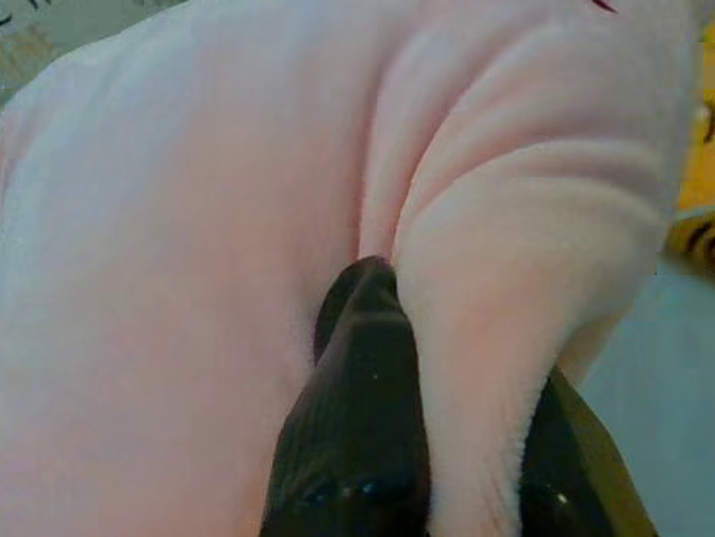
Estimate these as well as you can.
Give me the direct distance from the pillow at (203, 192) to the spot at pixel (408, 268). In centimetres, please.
About 5.3 cm.
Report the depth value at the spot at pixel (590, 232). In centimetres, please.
About 8.6 cm.
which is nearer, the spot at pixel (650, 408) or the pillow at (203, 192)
The pillow at (203, 192).
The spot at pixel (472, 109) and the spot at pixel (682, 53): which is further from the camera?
The spot at pixel (682, 53).
